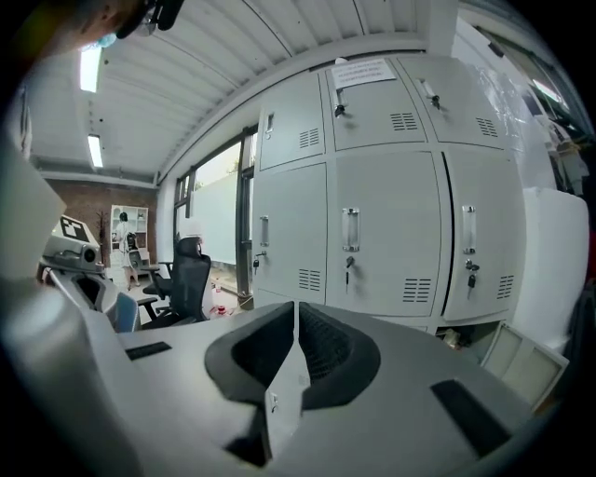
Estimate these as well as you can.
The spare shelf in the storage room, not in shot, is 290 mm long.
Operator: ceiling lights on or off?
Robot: on
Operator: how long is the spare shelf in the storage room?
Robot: 290 mm
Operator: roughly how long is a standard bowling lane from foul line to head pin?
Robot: It's about 18.3 m (60 ft) from the foul line to the head pin.
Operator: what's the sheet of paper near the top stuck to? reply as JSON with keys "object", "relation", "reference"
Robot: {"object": "sheet of paper", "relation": "on", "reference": "grey locker cabinet"}
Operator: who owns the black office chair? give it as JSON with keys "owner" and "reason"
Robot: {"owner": null, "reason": "can't tell who owns the chair from a photo"}
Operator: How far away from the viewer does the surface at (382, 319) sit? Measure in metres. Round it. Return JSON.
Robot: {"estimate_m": 0.31}
